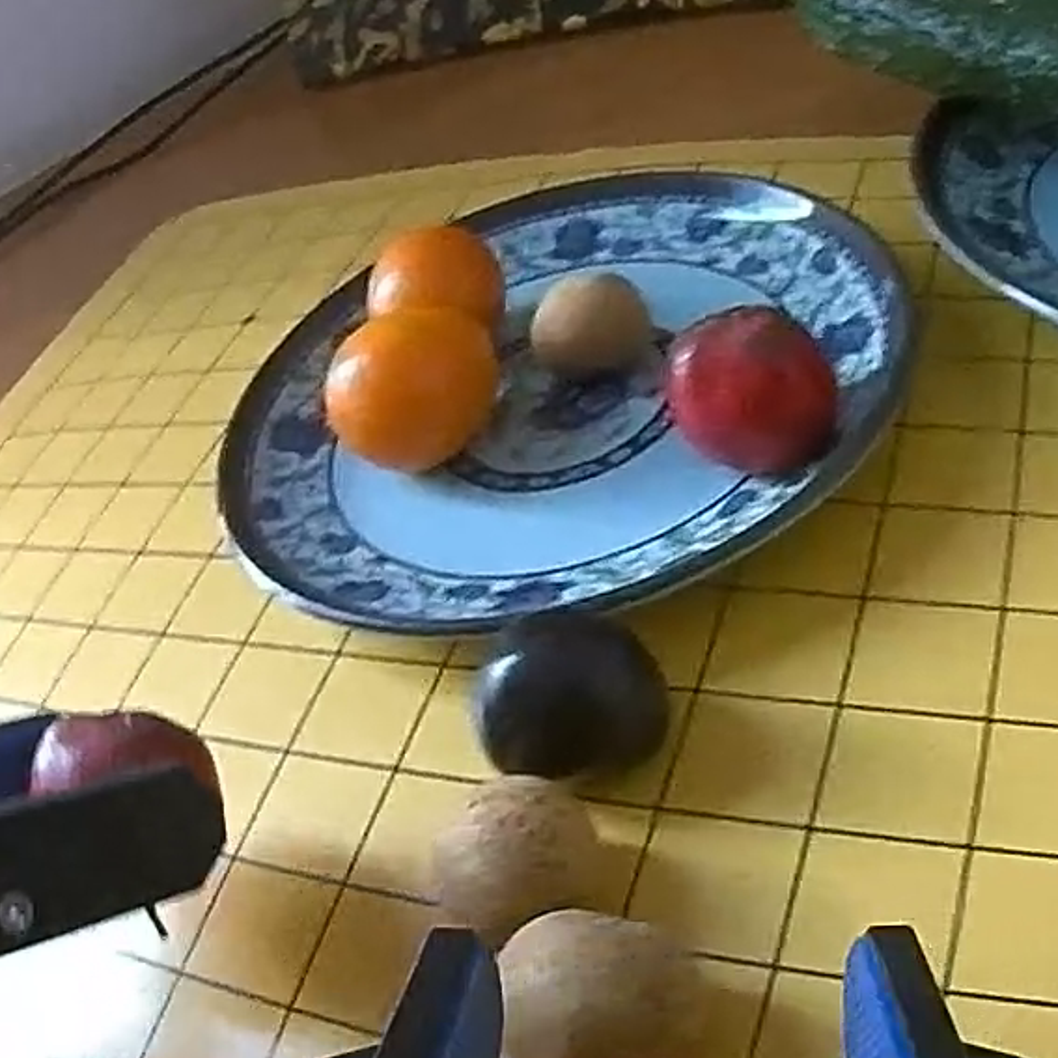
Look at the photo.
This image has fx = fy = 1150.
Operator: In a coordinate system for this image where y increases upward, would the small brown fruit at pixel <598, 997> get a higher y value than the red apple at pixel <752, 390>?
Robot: no
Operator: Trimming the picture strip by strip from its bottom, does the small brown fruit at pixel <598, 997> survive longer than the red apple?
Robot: no
